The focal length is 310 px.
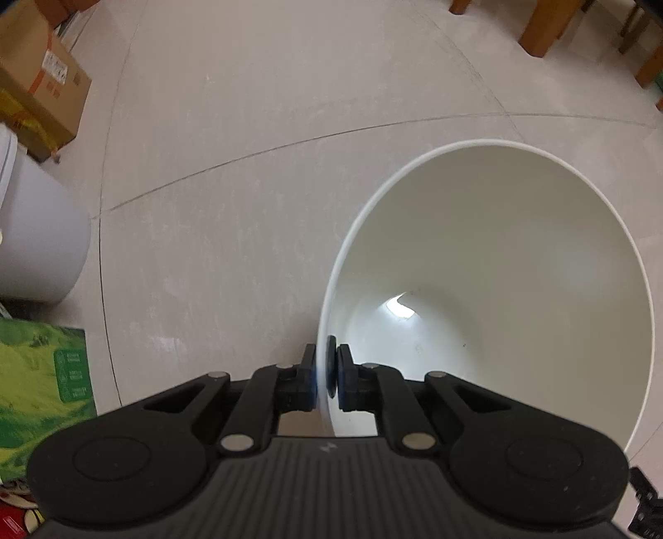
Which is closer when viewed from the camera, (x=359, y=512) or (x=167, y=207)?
(x=359, y=512)

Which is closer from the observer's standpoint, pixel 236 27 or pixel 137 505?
pixel 137 505

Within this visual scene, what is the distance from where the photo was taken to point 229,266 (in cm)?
39.6

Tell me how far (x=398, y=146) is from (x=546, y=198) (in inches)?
12.59

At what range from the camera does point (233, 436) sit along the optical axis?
6.3cm

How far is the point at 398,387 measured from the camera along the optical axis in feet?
0.284

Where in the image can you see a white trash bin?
(538, 231)

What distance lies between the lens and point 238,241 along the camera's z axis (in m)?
0.402

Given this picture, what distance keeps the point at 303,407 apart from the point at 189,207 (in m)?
0.400

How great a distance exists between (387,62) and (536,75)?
38.9cm

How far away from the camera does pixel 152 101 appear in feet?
1.515

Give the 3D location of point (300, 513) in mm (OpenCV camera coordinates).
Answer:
(-6, 41, 41)

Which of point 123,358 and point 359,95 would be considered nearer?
point 123,358

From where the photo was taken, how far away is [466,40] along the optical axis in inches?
19.87

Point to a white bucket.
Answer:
(32, 231)

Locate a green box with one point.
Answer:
(42, 385)

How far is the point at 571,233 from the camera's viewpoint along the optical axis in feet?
0.528

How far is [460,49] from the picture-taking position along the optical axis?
19.52 inches

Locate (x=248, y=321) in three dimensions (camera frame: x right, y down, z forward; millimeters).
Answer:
(-107, 57, 382)

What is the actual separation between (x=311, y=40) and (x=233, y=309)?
541mm
